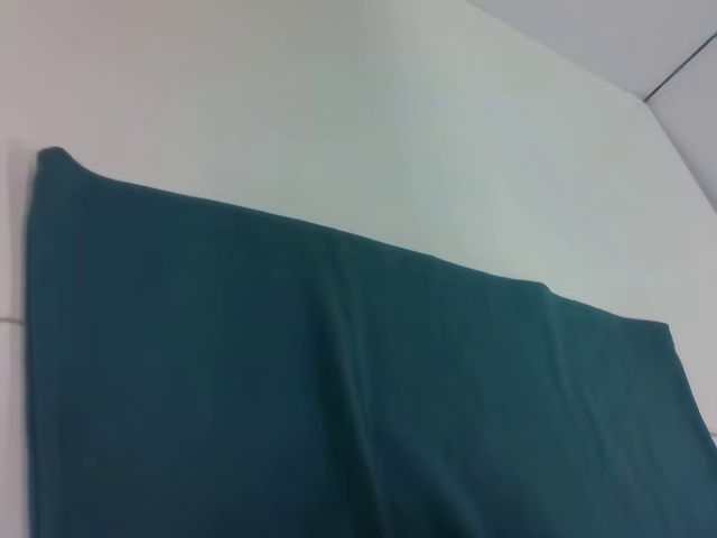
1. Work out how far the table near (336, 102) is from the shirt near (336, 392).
about 10.9in
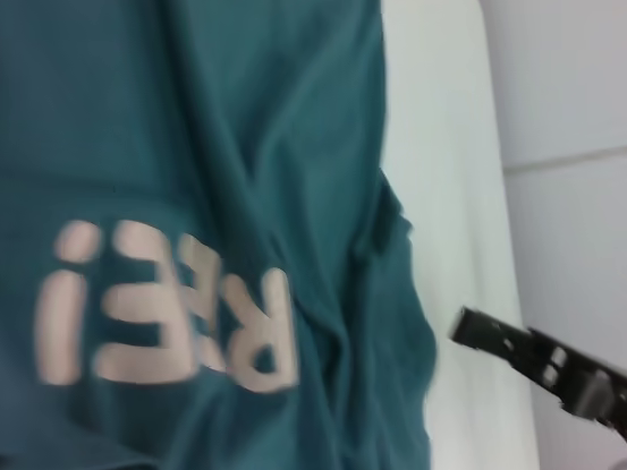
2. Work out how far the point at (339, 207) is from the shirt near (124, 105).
about 6.5in
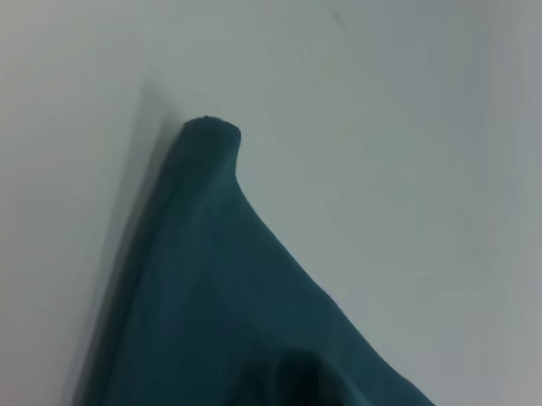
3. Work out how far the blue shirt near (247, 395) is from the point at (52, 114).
about 3.8in
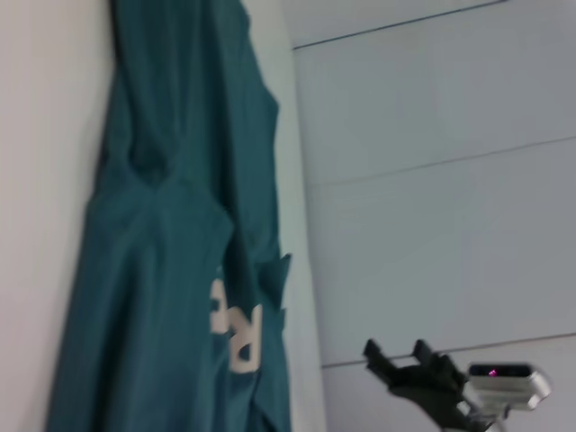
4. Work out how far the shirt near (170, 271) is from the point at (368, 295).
about 30.5in
